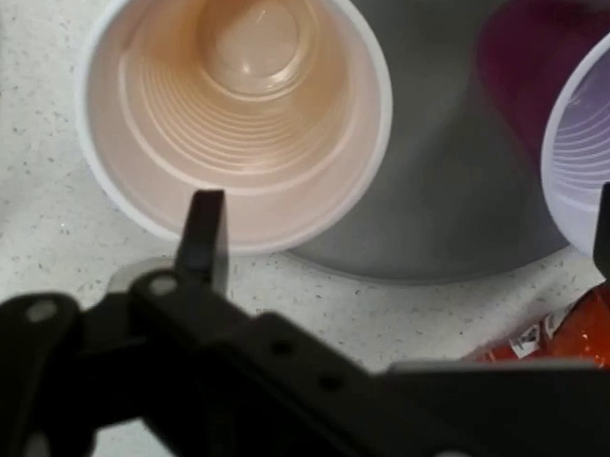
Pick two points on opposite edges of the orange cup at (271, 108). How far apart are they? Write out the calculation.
Real size: about 9.0 cm
Edge pixels: (81, 68), (389, 134)
Size in the image = sqrt((389 - 81)^2 + (134 - 68)^2) = 315 px
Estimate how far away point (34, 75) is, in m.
0.32
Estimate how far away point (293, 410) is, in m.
0.08
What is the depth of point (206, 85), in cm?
29.4
